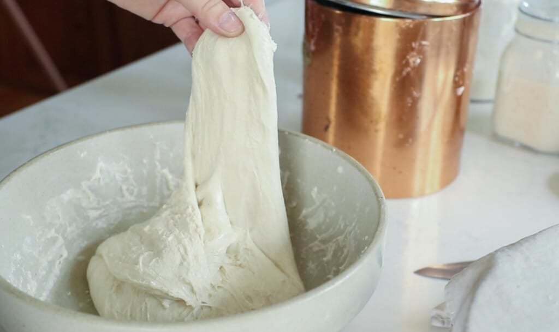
Report the depth value at the bread dough at pixel 212,201.
A. 36.0 centimetres B. 151.0 centimetres C. 73.7 centimetres D. 17.6 centimetres
C
Report the depth value at the surface at 313,74.
A. 384.0 centimetres B. 231.9 centimetres C. 140.0 centimetres D. 84.5 centimetres
D
I'd like the distance from the camera to the surface at 433,63.
A. 80.4 centimetres B. 52.4 centimetres C. 123.3 centimetres D. 189.2 centimetres
A
Checking: how far is the surface at 247,52 from my camera right now?
A. 70.9 centimetres B. 36.7 centimetres
A
How far away does the surface at 111,140 sit from the point where this was shot?
A. 77.0 centimetres B. 128.0 centimetres
A
What's the distance between the surface at 433,63 and the bread dough at pixel 212,201?
A. 5.5 centimetres B. 2.8 centimetres C. 10.8 centimetres D. 21.3 centimetres
D
